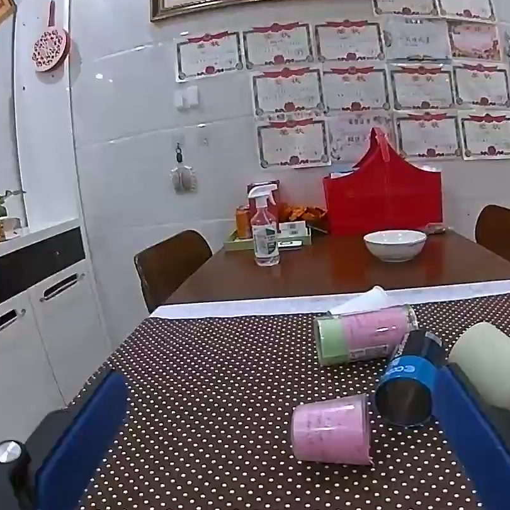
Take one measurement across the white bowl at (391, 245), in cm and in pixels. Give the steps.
True size ≈ 14.7 cm
Edge pixels: (366, 246), (422, 246)
Size in the image = 422 - 366 = 56 px
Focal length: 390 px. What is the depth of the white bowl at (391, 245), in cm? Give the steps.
Depth = focal length · true size / size in the image = 390 · 14.7 / 56 = 102.4 cm
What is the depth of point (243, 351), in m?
0.586
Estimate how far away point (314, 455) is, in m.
0.322
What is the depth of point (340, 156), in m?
1.473
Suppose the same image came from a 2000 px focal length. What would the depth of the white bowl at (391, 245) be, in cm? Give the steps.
Depth = focal length · true size / size in the image = 2000 · 14.7 / 56 = 525.0 cm
